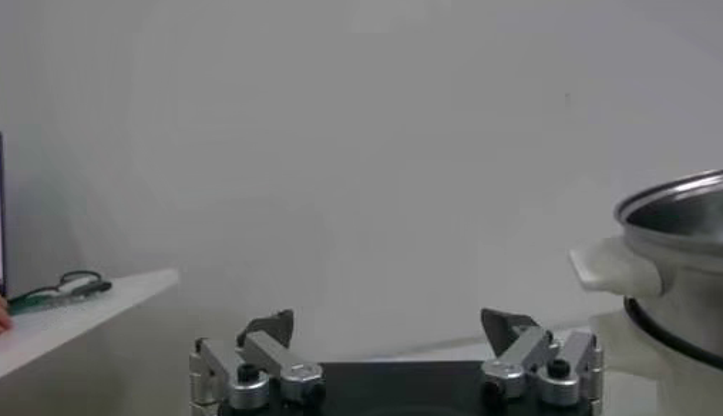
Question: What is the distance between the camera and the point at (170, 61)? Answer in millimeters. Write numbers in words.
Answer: seven hundred thirty-one millimetres

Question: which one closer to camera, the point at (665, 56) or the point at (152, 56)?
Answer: the point at (665, 56)

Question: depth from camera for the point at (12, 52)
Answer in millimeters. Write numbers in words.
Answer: seven hundred sixty-nine millimetres

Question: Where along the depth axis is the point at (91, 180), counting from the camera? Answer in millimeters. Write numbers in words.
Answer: seven hundred seventy-six millimetres

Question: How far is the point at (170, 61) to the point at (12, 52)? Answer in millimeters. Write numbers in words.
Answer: two hundred eighty-three millimetres

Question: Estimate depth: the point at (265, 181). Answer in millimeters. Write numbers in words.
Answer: seven hundred thirty millimetres

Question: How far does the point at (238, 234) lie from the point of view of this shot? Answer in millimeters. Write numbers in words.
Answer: seven hundred forty-eight millimetres

